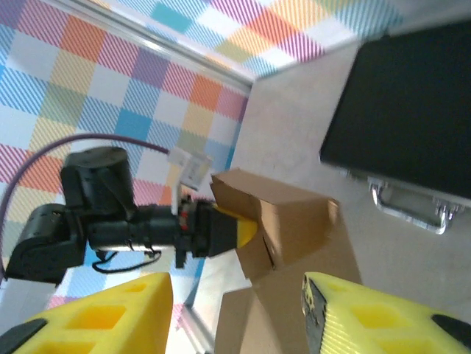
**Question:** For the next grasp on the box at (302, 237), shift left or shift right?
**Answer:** Right.

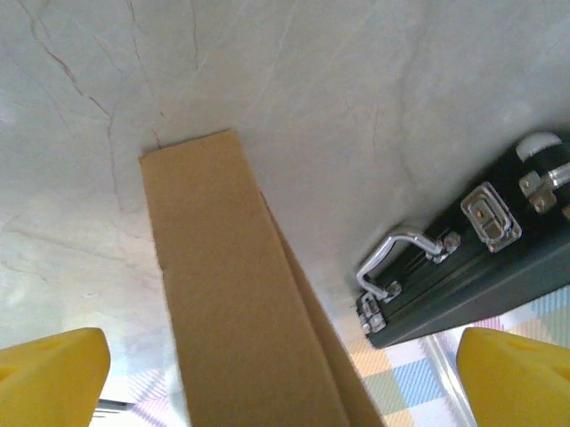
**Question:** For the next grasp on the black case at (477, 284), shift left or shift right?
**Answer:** Right.

